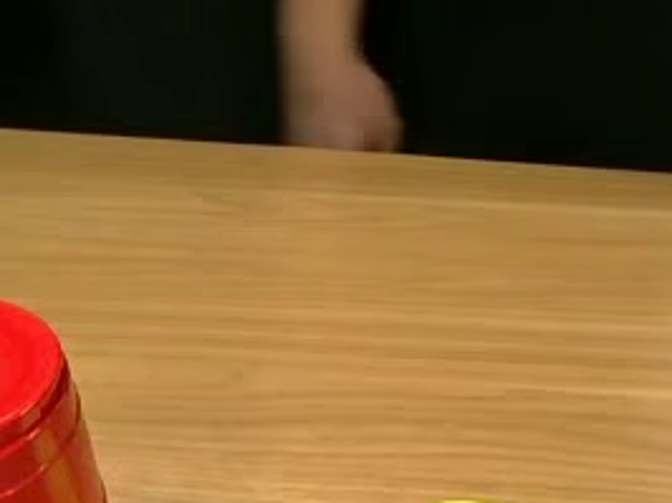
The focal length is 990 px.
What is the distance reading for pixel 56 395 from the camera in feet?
0.659

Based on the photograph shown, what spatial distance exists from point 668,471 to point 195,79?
41.3 cm

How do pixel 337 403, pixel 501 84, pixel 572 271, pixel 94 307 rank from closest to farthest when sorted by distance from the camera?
pixel 337 403, pixel 94 307, pixel 572 271, pixel 501 84

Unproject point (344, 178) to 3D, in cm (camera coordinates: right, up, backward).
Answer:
(0.5, 4.2, -58.5)

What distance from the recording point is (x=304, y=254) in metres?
0.499

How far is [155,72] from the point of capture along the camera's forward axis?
2.150 ft

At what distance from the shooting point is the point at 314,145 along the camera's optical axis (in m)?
0.657

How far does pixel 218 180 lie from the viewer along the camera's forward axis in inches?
22.68

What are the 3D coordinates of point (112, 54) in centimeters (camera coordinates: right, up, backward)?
(-14.6, 12.8, -65.5)

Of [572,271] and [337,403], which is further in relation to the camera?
[572,271]

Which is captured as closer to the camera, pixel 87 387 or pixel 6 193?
pixel 87 387

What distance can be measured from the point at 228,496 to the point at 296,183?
0.893ft

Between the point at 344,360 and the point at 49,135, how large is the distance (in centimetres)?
30.1

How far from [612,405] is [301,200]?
227 millimetres

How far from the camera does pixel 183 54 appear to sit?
64.8 centimetres

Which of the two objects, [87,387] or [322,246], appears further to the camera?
[322,246]

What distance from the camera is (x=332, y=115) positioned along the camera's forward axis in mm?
649

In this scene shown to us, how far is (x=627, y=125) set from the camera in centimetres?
63.5

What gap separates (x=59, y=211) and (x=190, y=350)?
0.155 meters

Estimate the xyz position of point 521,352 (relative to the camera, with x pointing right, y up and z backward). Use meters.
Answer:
(0.080, -0.044, -0.425)

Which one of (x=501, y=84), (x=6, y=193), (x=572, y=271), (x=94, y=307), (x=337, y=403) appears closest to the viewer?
(x=337, y=403)

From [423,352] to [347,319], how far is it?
41mm

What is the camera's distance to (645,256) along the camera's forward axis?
1.686 ft
